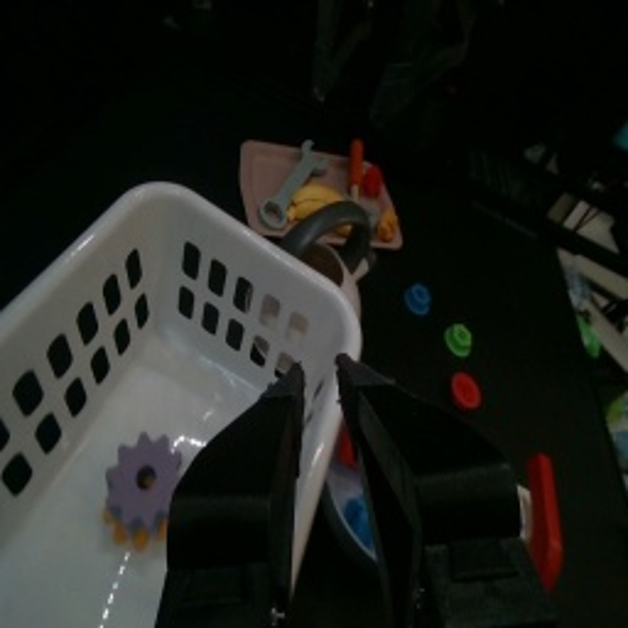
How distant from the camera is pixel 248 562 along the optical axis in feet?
0.228

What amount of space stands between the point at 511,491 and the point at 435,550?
0.66 inches

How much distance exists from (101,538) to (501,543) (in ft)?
1.010

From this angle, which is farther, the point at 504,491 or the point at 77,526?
the point at 77,526

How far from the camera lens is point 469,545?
0.071 meters

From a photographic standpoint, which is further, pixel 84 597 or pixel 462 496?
pixel 84 597

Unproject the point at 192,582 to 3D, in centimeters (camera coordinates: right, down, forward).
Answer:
(-2.2, 3.6, 6.8)

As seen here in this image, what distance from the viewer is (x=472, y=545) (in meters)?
0.071

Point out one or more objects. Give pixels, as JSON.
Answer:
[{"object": "purple gear", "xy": [145, 484]}]

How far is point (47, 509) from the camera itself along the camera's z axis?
0.288m

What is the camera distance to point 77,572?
0.902 feet

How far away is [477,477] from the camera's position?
0.238 feet

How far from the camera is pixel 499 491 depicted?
0.235ft

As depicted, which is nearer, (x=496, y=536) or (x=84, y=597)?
(x=496, y=536)

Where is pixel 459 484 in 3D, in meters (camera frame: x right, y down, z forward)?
(0.027, 0.024, 0.072)

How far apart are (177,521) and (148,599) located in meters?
0.264

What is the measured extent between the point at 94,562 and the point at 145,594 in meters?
0.042

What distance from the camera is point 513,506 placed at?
71mm
